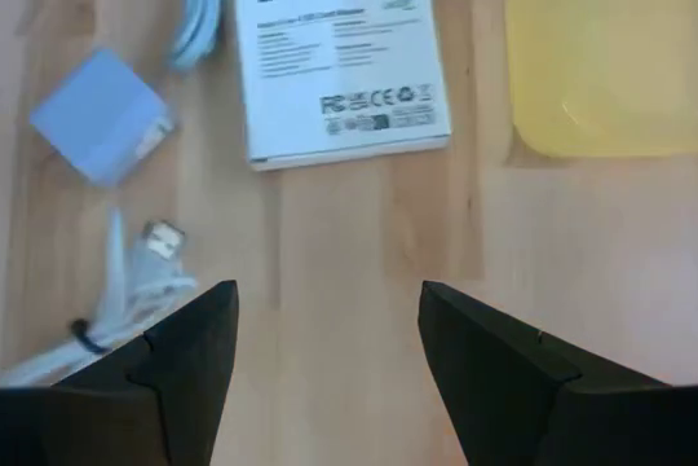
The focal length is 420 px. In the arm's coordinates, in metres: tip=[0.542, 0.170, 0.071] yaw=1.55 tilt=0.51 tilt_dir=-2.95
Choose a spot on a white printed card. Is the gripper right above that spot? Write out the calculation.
White printed card: at (344, 78)
Spot straight below the gripper: (343, 300)
Gap right in the image: about 0.001 m
Gap up in the image: about 0.091 m
Image right, in the arm's axes = (cos(yaw), sin(yaw)) = (cos(1.55), sin(1.55)) = (0.021, 1.000)
Image up, in the arm's axes = (-sin(yaw), cos(yaw)) = (-1.000, 0.021)
Move = gap right * image right + gap up * image up = 0.001 * (0.021, 1.000) + 0.091 * (-1.000, 0.021) = (-0.091, 0.003) m
Goal = tip + move = (0.542, 0.170) + (-0.091, 0.003) = (0.451, 0.173) m
Length of the move = sqrt((-0.091)^2 + 0.003^2) = 0.091 m
Lined up (within 0.02 m)? 0.091 >= 0.02, so no
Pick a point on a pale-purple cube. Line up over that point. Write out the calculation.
Pale-purple cube: at (102, 117)
Spot straight below the gripper: (343, 300)
Gap right in the image: about -0.101 m
Gap up in the image: about 0.076 m
Image right, in the arm's axes = (cos(yaw), sin(yaw)) = (cos(1.55), sin(1.55)) = (0.021, 1.000)
Image up, in the arm's axes = (-sin(yaw), cos(yaw)) = (-1.000, 0.021)
Move = gap right * image right + gap up * image up = -0.101 * (0.021, 1.000) + 0.076 * (-1.000, 0.021) = (-0.078, -0.099) m
Goal = tip + move = (0.542, 0.170) + (-0.078, -0.099) = (0.464, 0.071) m
Length of the move = sqrt((-0.078)^2 + (-0.099)^2) = 0.126 m
Lined up before the move (within 0.02 m)? 0.126 >= 0.02, so no
